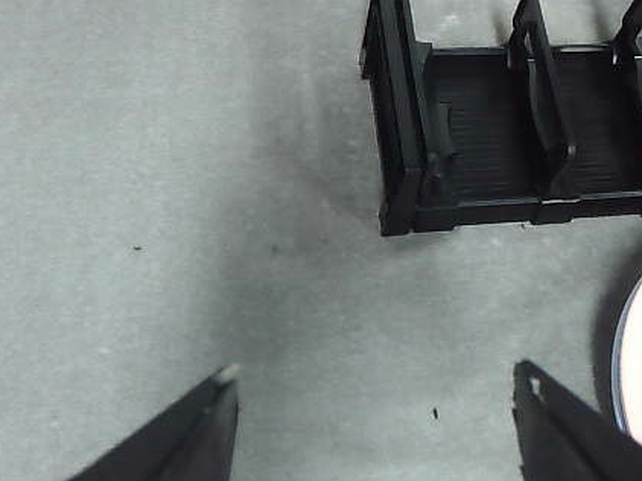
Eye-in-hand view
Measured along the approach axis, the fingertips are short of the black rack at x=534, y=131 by 29.2 centimetres.
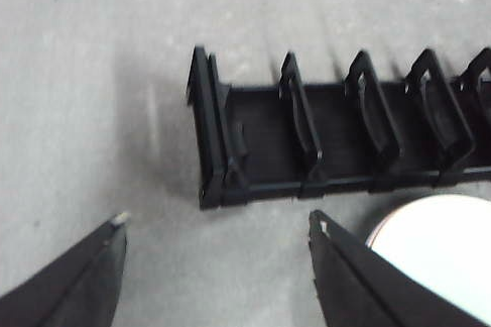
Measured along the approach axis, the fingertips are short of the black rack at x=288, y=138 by 30.3 centimetres.
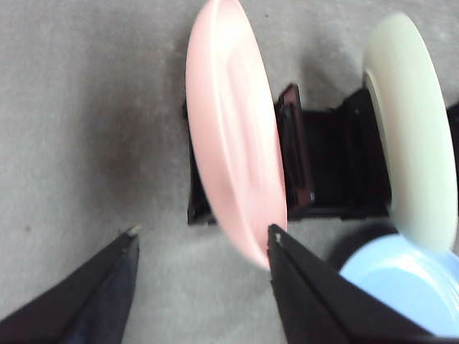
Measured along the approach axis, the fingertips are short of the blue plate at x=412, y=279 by 20.0 centimetres.
